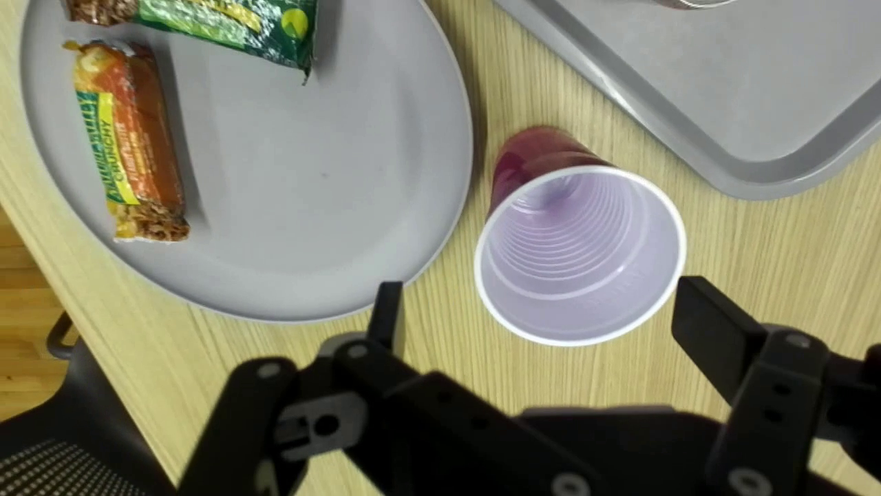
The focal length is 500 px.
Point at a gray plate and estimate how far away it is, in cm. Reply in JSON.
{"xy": [303, 185], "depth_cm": 32.9}
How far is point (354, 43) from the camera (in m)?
0.29
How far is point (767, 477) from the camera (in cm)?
7.2
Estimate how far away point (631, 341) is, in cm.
38.8
